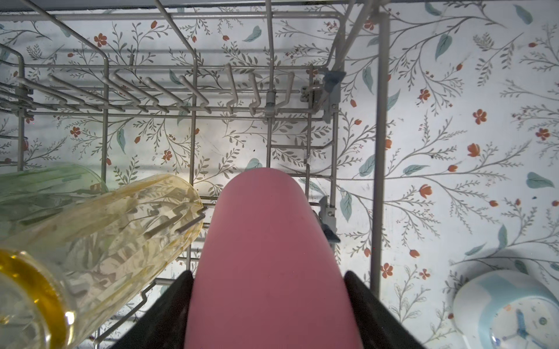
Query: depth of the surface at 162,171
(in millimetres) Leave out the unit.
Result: 267
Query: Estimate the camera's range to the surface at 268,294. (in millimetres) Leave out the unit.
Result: 68
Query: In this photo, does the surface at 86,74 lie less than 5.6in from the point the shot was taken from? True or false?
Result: False
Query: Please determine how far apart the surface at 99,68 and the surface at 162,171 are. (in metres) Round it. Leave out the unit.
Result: 0.17
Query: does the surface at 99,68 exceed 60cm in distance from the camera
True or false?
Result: False
